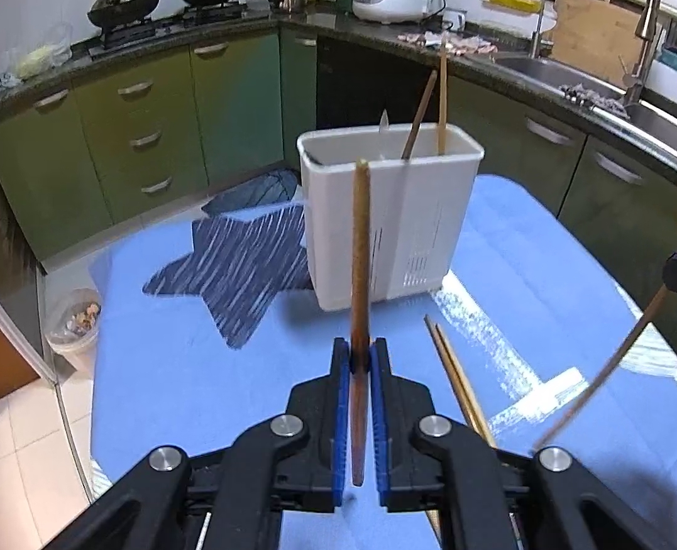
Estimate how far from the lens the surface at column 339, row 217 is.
29.2 centimetres.

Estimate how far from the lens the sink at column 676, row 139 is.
63.6 centimetres.

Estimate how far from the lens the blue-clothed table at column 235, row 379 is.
32.0 centimetres.

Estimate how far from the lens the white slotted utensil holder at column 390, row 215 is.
30.5 centimetres.

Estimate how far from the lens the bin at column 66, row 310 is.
103.9 centimetres.

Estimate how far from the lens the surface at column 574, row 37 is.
92.6 centimetres.

